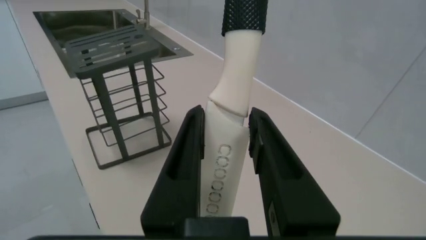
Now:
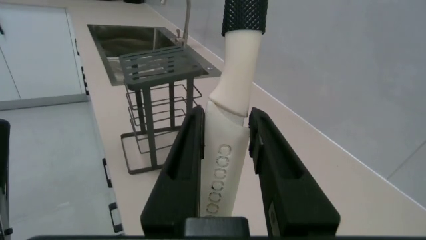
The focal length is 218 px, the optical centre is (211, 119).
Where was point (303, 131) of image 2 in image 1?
[275, 103]
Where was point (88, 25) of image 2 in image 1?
[34, 13]
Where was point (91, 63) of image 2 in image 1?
[43, 56]
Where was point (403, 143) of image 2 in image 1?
[368, 103]
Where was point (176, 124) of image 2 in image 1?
[145, 111]
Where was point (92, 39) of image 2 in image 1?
[41, 28]
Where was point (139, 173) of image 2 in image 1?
[110, 167]
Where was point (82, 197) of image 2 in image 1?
[62, 199]
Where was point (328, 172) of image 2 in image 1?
[302, 140]
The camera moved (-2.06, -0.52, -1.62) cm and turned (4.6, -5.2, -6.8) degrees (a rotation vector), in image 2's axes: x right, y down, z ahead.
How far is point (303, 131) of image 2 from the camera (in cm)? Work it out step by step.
Same point in image 1: (275, 103)
Lens distortion: small
Without the rotation = (275, 103) rotated by (-4.6, 5.2, 6.8) degrees = (297, 129)
Disparity in x = 297 − 303 = -6 px, too small to triangulate
Depth ≈ 59.1 cm
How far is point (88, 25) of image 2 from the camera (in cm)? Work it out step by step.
Same point in image 1: (34, 13)
Lens distortion: small
Without the rotation = (34, 13) rotated by (-4.6, 5.2, 6.8) degrees = (81, 23)
Disparity in x = 81 − 88 = -7 px, too small to triangulate
Depth ≈ 107.6 cm
